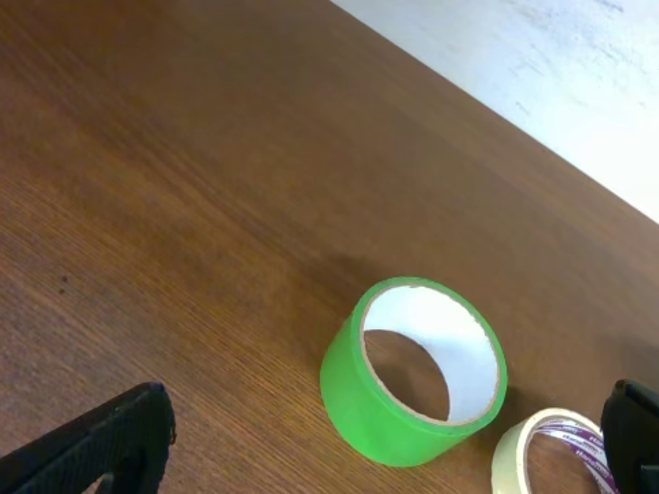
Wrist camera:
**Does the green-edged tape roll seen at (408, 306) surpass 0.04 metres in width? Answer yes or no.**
yes

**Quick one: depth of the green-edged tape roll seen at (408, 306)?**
26.2 centimetres

